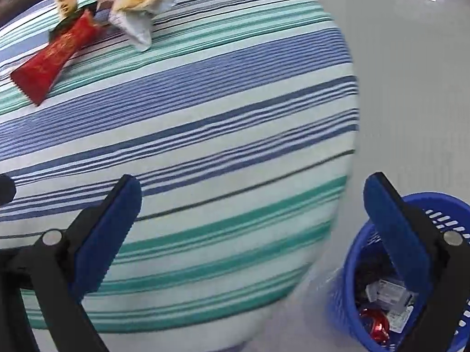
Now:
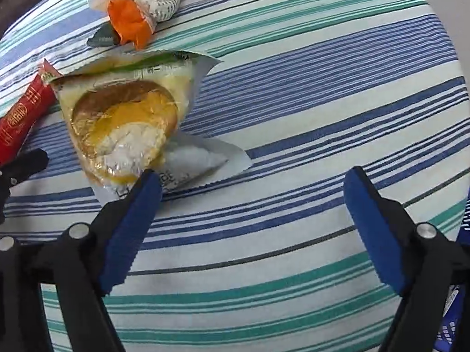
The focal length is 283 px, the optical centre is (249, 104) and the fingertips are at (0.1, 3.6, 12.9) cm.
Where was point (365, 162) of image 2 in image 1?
[238, 145]
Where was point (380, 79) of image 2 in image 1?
[267, 80]
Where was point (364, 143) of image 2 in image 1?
[240, 129]
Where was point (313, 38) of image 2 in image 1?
[217, 51]
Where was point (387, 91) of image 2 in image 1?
[272, 89]
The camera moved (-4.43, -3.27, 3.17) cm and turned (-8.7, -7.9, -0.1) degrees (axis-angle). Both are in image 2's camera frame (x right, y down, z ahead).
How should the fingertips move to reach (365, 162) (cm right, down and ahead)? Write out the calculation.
Same point in image 1: (238, 145)
Lens distortion: too large to triangulate
Depth by eye ≈ 14.0 cm
Right of the camera ≈ 6.2 cm
Down from the camera ≈ 3.1 cm
Offset = (right, down, depth) − fingertips = (6.2, 3.1, 14.0) − (0.1, 3.6, 12.9) = (6.1, -0.5, 1.1) cm
Between the fingers? no
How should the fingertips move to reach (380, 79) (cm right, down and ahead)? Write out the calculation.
Same point in image 1: (267, 80)
Lens distortion: too large to triangulate
Depth by eye ≈ 17.1 cm
Right of the camera ≈ 8.6 cm
Down from the camera ≈ -1.6 cm
Offset = (right, down, depth) − fingertips = (8.6, -1.6, 17.1) − (0.1, 3.6, 12.9) = (8.5, -5.2, 4.2) cm
Between the fingers? no
